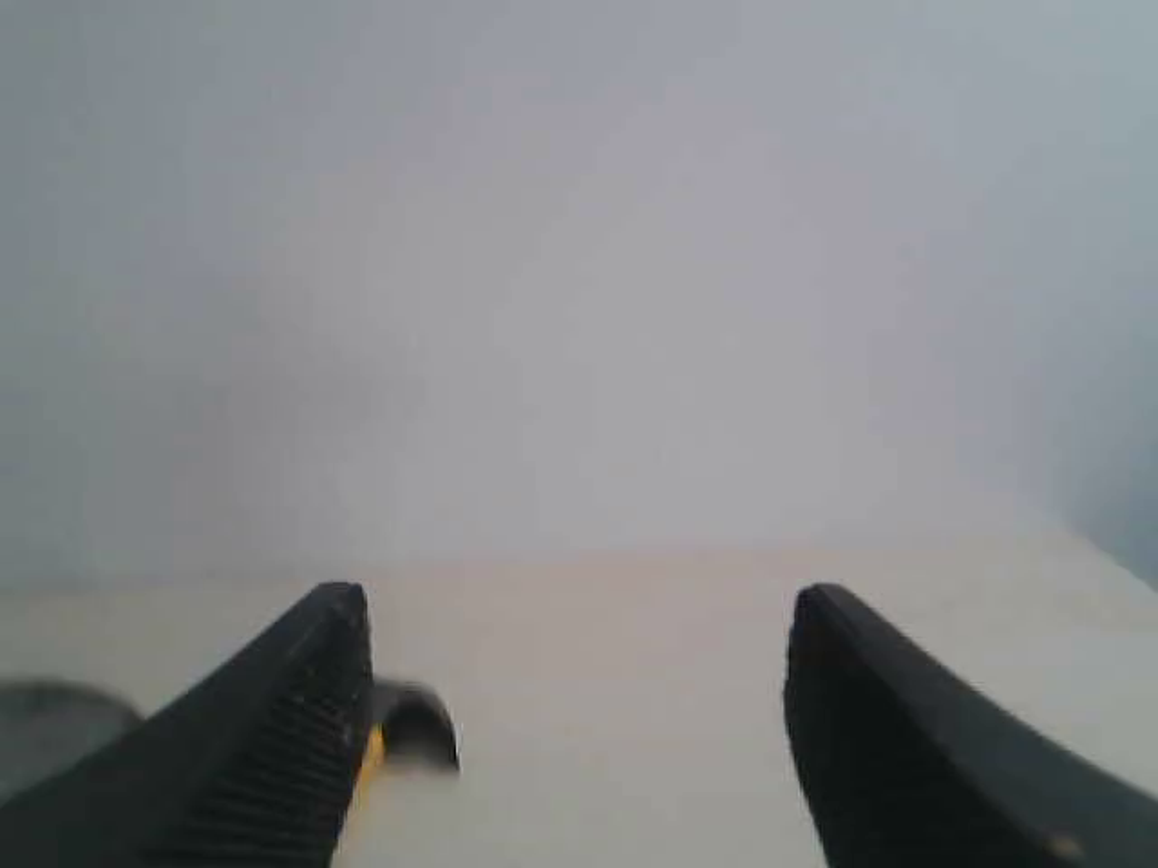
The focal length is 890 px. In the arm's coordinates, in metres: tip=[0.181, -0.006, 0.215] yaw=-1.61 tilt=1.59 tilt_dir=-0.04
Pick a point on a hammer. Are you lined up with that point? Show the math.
Hammer: pixel (418, 722)
Where the gripper would land if lowered vertically: below the picture
Gap right in the picture: about -0.100 m
Gap up in the picture: about 0.311 m
Picture right, in the arm's axes = (cos(yaw), sin(yaw)) = (cos(-1.61), sin(-1.61)) = (-0.039, -0.999)
Picture up, in the arm's axes = (-sin(yaw), cos(yaw)) = (0.999, -0.039)
Move = gap right * picture right + gap up * picture up = -0.100 * (-0.039, -0.999) + 0.311 * (0.999, -0.039) = (0.315, 0.088) m
New position = tip + move = (0.181, -0.006) + (0.315, 0.088) = (0.496, 0.082) m
Distance to move = sqrt(0.315^2 + 0.088^2) = 0.327 m
Lined up (within 0.02 m)? 0.327 >= 0.02, so no
